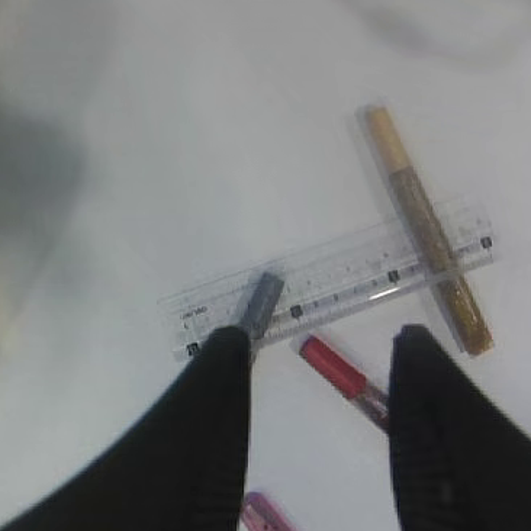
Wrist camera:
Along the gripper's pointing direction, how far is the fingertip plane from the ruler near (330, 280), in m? about 0.207 metres
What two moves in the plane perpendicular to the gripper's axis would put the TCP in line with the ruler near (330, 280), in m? 0.007 metres right and 0.094 metres down
